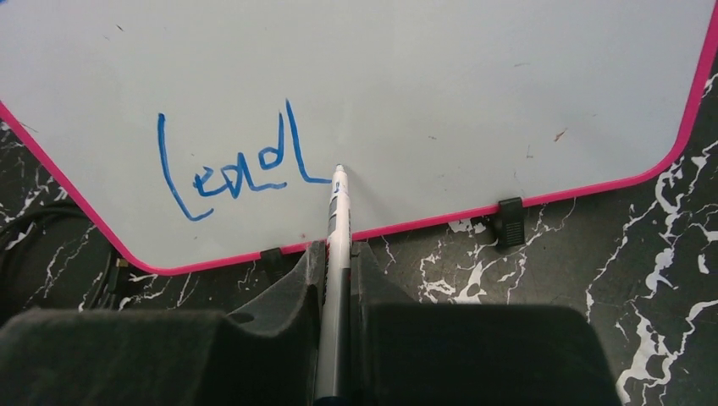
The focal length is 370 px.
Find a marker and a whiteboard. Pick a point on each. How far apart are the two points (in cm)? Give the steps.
Marker: at (328, 361), depth: about 8.1 cm
Whiteboard: at (193, 106), depth: about 18.6 cm
Gap in the image plane: about 11.5 cm
Depth gap = 18.6 - 8.1 = 10.5 cm
Distance = sqrt(gap in the image plane^2 + depth gap^2) = sqrt(11.5^2 + 10.5^2) = 15.6 cm
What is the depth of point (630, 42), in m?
0.17
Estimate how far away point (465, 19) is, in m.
0.16
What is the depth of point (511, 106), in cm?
18.6
